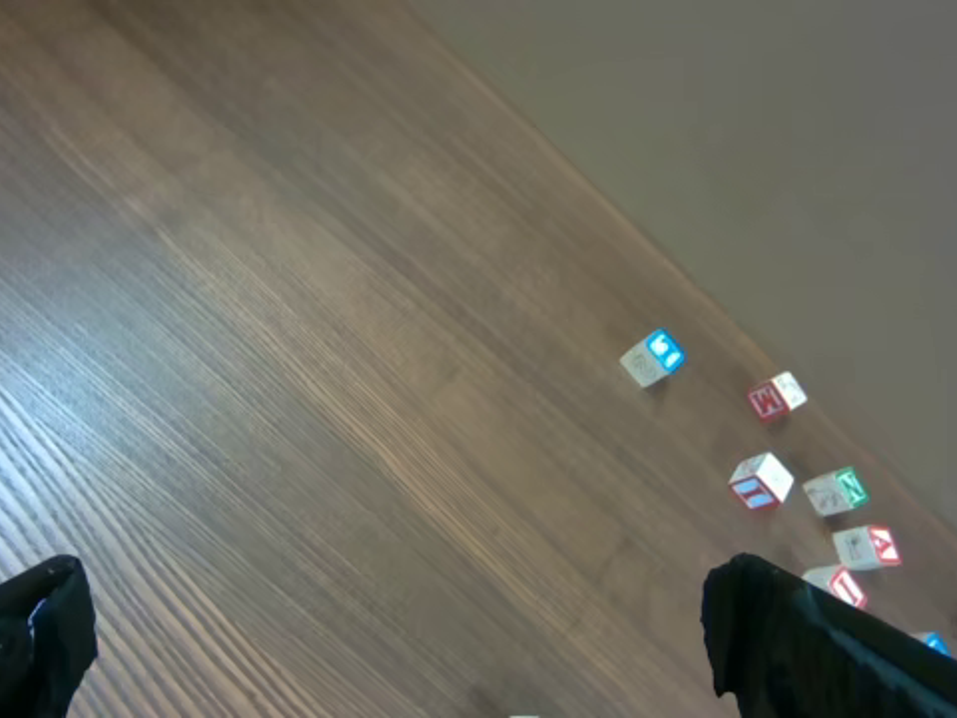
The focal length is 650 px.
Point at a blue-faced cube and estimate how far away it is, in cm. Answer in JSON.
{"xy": [654, 358], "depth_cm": 50.5}
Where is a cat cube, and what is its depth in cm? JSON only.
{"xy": [778, 397], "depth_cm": 55.2}
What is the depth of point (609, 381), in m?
0.511
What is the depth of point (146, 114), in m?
0.447
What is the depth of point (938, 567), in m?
0.574
